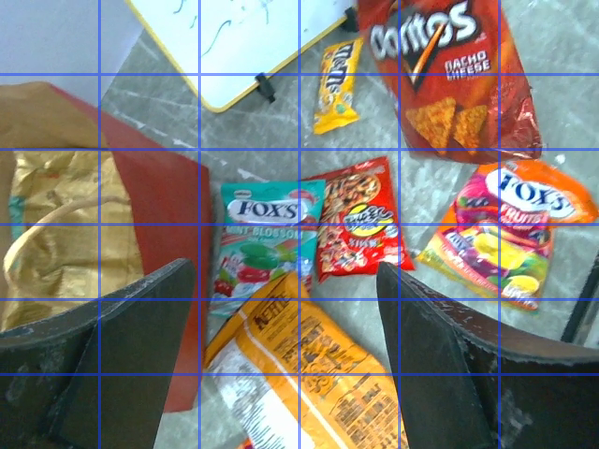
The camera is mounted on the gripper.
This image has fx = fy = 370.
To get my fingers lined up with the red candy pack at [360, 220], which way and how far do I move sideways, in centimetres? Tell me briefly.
Something like 6.8 cm to the right.
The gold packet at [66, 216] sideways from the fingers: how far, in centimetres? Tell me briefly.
Estimate: 26.8 cm to the left.
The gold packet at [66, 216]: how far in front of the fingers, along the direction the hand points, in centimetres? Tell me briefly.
Something like 19.1 cm.
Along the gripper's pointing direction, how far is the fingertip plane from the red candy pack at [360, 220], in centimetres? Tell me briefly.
19.8 cm from the fingertips.
